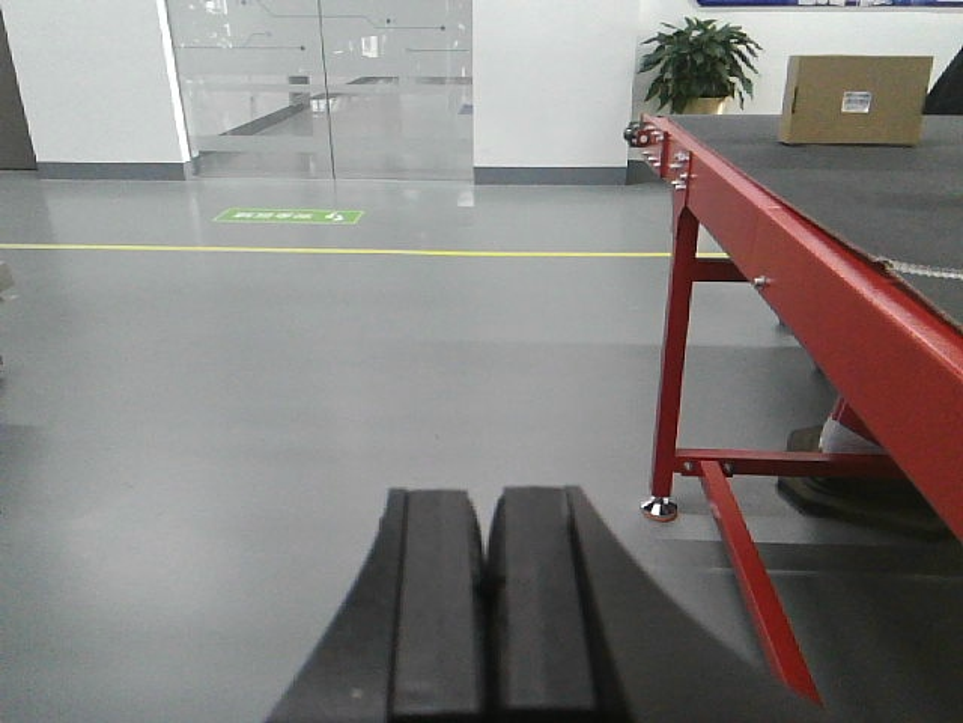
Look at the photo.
Q1. Does the width of the package exceed 0.3 m? (yes/no)
A1. No.

